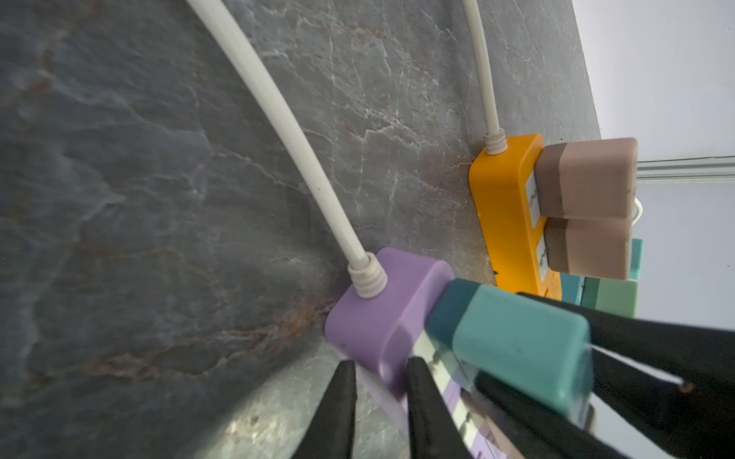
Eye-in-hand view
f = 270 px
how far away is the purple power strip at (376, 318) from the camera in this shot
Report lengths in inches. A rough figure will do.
Somewhere near 4 inches.
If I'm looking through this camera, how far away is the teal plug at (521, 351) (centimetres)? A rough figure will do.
Somewhere near 8 centimetres.
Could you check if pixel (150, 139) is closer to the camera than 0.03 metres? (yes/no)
No
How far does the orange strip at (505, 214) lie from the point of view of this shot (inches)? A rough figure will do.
Depth: 7 inches.
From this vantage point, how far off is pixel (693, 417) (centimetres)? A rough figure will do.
9 centimetres, roughly.
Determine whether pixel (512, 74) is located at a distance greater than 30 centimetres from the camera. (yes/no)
No
